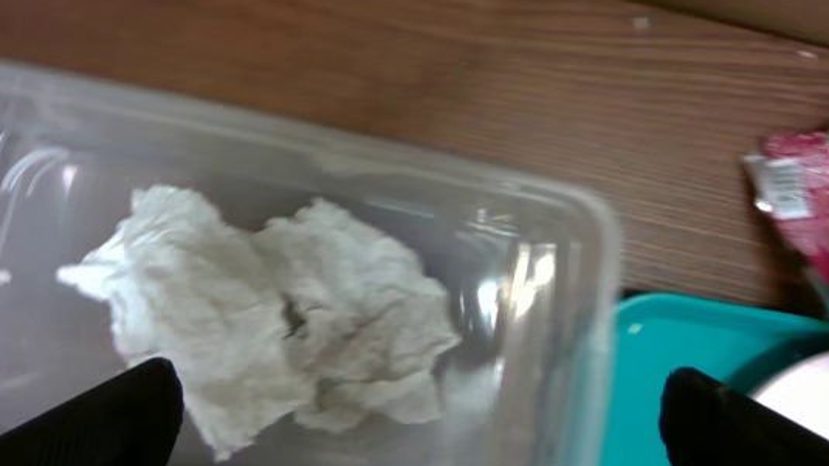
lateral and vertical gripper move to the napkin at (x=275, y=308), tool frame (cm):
left 7, down 7
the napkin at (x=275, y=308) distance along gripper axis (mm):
113
